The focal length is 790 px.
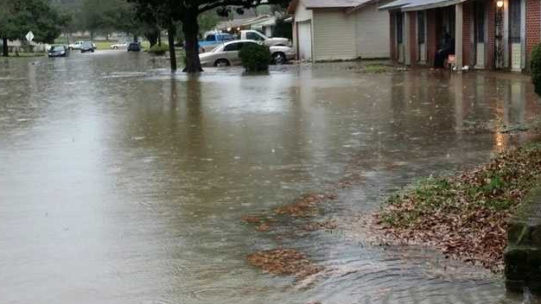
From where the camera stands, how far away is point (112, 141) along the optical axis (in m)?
13.2

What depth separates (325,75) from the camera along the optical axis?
96.9 feet

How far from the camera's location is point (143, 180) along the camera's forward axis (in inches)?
381

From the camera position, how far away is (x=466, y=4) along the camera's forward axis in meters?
28.5

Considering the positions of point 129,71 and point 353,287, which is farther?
point 129,71

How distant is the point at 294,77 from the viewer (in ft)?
95.3

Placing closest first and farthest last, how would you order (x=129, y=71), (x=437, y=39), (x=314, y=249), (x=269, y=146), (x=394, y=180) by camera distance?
(x=314, y=249) < (x=394, y=180) < (x=269, y=146) < (x=437, y=39) < (x=129, y=71)

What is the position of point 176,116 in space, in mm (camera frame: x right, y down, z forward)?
(-2002, -766, 16793)

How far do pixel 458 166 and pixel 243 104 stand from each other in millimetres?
9233

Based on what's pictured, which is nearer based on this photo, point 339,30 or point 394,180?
point 394,180

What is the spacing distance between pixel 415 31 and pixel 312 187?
26.4m

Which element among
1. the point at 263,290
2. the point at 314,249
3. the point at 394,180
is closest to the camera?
the point at 263,290

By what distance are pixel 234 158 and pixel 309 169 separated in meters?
1.45

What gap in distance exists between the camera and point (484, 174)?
27.9ft

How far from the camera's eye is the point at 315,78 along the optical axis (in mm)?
28097

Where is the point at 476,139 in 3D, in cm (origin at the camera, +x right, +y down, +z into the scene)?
(315, -19, 1202)

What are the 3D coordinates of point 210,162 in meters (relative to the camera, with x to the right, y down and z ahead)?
(-0.83, 0.15, 10.83)

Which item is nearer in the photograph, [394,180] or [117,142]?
[394,180]

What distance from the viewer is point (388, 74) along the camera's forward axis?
2817 cm

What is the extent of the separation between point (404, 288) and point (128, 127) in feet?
34.1

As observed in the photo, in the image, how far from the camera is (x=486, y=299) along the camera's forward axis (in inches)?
201

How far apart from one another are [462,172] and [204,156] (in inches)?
150

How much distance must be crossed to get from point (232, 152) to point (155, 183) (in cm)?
235
